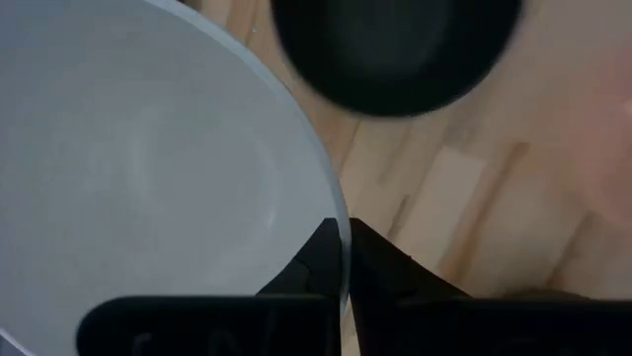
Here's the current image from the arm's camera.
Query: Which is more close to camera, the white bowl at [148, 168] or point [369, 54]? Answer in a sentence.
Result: Of point [369, 54] and the white bowl at [148, 168], the one nearer the lens is the white bowl at [148, 168].
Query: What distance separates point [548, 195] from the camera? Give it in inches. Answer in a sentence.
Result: Along the camera's viewing axis, point [548, 195] is 10.6 inches out.
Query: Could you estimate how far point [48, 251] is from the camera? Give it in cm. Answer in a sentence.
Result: In camera coordinates, point [48, 251] has a depth of 13.6 centimetres.
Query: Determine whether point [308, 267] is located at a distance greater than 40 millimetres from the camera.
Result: yes
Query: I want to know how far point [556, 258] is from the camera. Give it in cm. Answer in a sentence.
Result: Point [556, 258] appears at a camera distance of 28.0 centimetres.
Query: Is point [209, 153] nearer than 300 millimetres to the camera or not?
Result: yes
